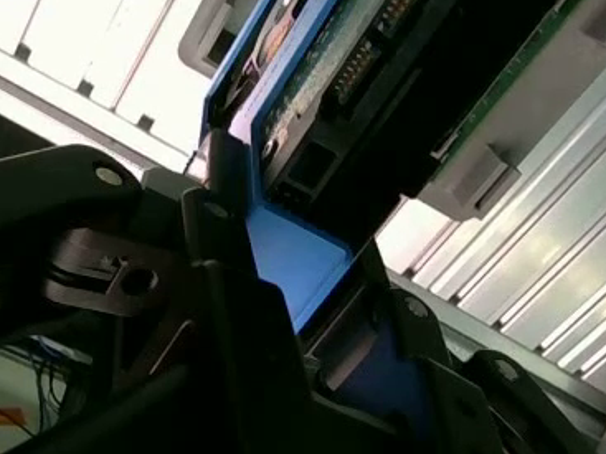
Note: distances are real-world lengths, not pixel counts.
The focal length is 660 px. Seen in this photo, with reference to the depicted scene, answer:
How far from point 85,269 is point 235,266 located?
0.02 m

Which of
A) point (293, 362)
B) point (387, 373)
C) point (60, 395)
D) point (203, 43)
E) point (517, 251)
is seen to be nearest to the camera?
point (293, 362)

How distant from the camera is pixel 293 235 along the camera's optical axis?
0.13 m

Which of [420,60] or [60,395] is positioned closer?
[420,60]

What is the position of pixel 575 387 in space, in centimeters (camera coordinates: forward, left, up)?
(50.2, -19.9, -11.8)

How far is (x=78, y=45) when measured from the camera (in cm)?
36.0

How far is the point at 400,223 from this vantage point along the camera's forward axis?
42.7 cm

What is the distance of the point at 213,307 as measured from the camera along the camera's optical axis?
0.09 meters

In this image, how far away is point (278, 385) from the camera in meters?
0.08

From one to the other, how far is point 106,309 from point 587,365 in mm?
463

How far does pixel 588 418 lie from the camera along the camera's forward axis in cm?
51.6

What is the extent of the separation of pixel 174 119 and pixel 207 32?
2.38 inches

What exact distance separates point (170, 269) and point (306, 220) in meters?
0.04

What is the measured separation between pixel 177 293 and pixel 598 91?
36.0 centimetres

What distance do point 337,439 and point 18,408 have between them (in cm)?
147.8

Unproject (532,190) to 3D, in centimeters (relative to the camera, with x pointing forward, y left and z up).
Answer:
(42.2, -14.0, 2.2)

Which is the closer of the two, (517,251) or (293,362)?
(293,362)

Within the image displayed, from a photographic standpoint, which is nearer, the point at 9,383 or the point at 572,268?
the point at 572,268

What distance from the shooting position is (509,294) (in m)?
0.46

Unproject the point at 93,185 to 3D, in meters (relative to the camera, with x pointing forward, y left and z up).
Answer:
(0.102, 0.034, 0.007)

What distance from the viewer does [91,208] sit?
10.0cm

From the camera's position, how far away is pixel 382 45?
120 millimetres

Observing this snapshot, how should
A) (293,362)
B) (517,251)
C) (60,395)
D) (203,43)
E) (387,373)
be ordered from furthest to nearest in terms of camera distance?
1. (60,395)
2. (517,251)
3. (203,43)
4. (387,373)
5. (293,362)
